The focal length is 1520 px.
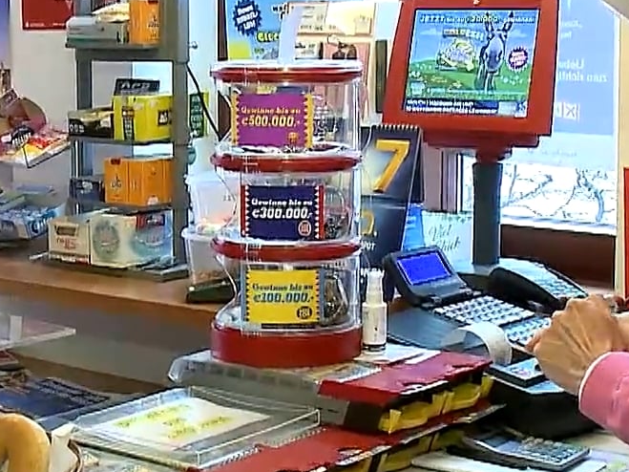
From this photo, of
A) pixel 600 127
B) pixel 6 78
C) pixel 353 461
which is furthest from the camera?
pixel 6 78

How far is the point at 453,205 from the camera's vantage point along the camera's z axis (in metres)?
3.09

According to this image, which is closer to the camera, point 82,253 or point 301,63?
point 301,63

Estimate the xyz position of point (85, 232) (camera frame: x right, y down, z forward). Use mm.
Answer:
(-452, -6, 2976)

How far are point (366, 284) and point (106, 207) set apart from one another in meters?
0.79

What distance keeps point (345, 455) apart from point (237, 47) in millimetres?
1181

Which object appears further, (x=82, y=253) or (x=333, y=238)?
(x=82, y=253)

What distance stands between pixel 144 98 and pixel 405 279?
0.74 meters

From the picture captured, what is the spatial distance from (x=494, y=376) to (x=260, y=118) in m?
0.50

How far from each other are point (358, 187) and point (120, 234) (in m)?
0.67

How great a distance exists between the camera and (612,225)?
9.55 feet

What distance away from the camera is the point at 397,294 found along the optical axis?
248cm

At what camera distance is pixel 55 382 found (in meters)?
2.41

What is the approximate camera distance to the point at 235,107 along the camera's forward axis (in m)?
2.28

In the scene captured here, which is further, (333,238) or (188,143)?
(188,143)

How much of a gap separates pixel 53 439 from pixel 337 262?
63 cm

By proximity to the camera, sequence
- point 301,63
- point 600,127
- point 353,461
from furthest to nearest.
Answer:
1. point 600,127
2. point 301,63
3. point 353,461

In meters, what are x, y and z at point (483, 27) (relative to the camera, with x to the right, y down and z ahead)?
(0.28, -0.34, 2.53)

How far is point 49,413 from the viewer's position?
2.14 metres

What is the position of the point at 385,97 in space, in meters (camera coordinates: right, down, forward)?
(0.12, -0.24, 2.67)

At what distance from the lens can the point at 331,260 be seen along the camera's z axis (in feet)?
7.38

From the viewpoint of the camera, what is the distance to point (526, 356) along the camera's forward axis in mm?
2294

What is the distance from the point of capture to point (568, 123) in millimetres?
2914
